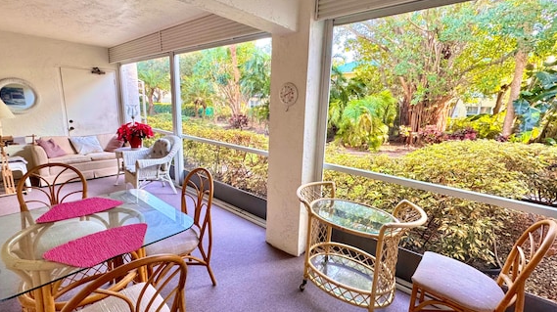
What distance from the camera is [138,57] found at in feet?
14.3

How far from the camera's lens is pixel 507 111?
5.30ft

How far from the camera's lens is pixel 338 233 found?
7.85ft

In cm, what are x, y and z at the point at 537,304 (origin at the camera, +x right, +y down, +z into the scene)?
(154, 89, 161)

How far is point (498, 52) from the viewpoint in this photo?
1605mm

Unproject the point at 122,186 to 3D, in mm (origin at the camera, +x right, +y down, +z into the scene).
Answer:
(-2475, 480, 4084)

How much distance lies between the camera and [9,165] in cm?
358

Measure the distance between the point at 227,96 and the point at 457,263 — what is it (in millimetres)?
3008

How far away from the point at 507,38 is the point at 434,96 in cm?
47

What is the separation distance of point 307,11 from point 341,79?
1.97 feet

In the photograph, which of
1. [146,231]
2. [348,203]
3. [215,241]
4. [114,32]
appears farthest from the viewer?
[114,32]

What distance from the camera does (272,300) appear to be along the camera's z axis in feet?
6.14

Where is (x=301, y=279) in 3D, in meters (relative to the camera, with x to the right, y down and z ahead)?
(0.18, 0.99, 2.12)

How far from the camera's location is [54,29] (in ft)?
12.4

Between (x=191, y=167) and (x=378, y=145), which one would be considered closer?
(x=378, y=145)

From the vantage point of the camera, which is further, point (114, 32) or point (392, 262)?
point (114, 32)

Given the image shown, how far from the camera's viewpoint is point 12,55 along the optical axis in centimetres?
403

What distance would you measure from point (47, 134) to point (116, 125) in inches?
44.9

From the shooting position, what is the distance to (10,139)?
357 cm

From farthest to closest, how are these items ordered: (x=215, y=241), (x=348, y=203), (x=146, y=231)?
(x=215, y=241), (x=348, y=203), (x=146, y=231)

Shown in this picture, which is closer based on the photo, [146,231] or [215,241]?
[146,231]

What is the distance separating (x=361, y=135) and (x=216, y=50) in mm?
2336

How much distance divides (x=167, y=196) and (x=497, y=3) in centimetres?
398
